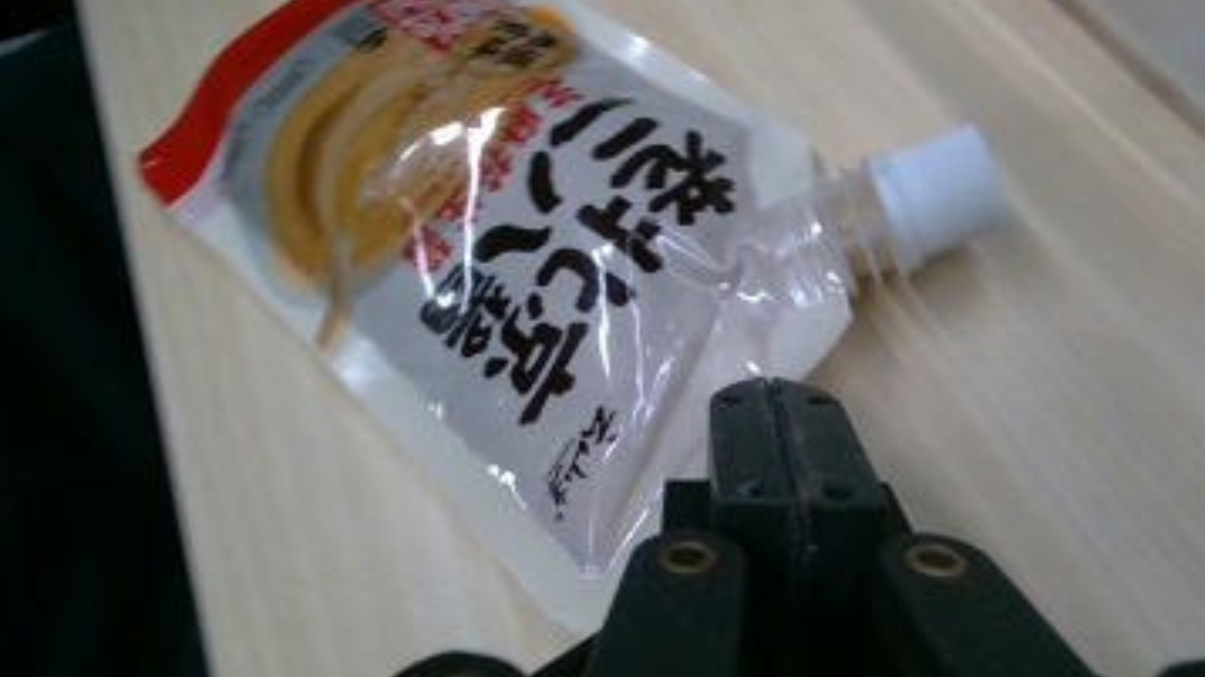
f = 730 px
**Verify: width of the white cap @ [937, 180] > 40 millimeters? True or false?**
False.

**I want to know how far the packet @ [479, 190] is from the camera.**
136 millimeters.

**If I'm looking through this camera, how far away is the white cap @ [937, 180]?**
119 millimeters.

